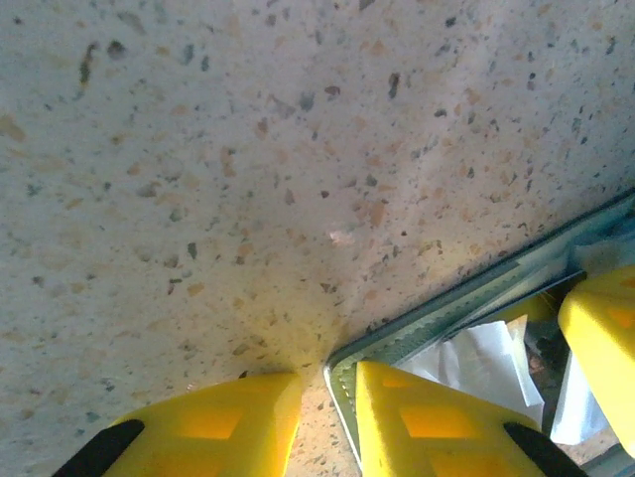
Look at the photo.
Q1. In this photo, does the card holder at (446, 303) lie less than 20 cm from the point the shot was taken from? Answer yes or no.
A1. Yes.

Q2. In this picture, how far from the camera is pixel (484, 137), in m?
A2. Maybe 0.083 m.

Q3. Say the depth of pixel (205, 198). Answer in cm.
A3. It's roughly 6.4 cm from the lens.

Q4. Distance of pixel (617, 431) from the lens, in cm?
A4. 9.7 cm or so.

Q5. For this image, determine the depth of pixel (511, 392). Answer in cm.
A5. 11.8 cm from the camera.

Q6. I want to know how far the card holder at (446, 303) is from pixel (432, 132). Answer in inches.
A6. roughly 1.7 in

